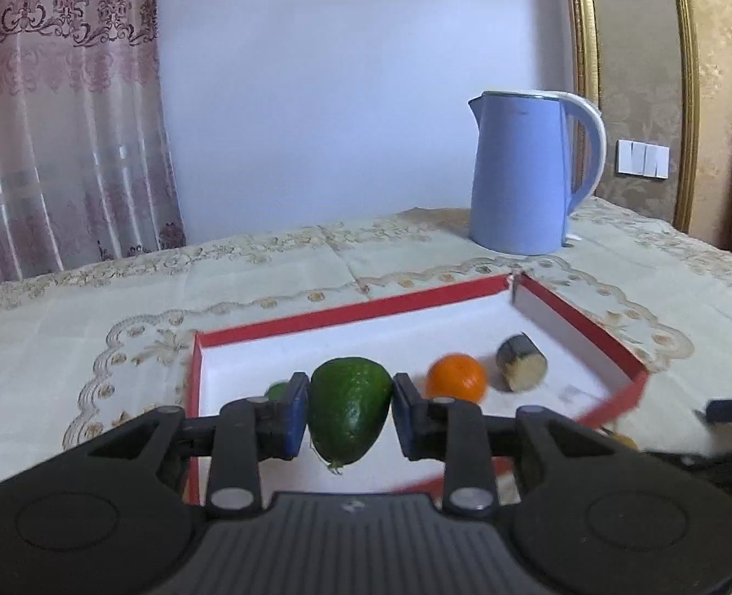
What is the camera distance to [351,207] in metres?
1.199

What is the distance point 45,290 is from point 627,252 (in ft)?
2.961

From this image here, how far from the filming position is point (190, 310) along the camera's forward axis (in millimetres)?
428

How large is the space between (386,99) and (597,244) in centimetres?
72.7

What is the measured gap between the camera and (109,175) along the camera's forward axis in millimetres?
985

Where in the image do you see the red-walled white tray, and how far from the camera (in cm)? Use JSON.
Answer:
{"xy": [354, 311], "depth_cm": 35.9}

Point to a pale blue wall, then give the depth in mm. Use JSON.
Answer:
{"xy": [310, 73], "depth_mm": 1024}

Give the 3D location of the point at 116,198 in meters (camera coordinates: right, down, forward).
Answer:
(-0.741, -0.291, 1.027)

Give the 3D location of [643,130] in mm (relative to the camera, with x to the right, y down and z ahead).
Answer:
(743, -435, 835)

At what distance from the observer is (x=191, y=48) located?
1002 millimetres

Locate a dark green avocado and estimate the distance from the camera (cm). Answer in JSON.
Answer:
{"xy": [347, 408], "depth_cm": 12.9}

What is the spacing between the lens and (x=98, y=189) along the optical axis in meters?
0.949

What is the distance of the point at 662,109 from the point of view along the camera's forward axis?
0.795 metres

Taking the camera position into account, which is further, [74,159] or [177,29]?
[177,29]

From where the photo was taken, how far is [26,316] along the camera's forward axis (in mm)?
410

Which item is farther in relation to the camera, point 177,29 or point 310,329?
point 177,29

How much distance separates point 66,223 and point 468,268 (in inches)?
36.09

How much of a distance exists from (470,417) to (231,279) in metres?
0.454

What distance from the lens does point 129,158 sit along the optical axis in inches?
41.13

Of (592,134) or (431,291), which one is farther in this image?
(592,134)
